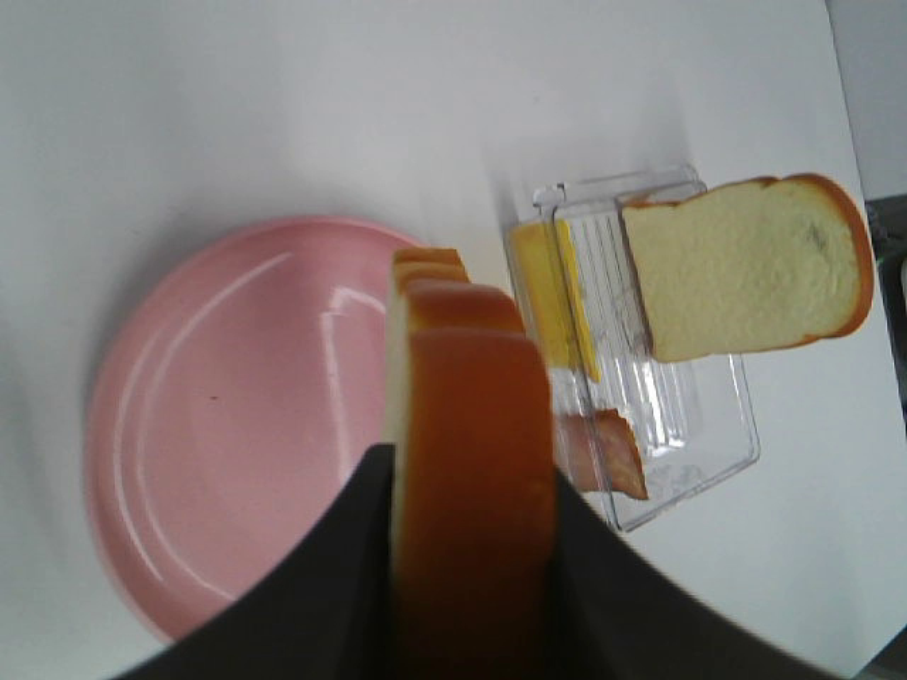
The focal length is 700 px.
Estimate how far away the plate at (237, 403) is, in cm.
29.6
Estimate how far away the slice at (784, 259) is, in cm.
39.6
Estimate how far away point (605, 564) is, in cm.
8.0
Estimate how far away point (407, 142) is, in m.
0.389
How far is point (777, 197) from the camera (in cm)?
39.5
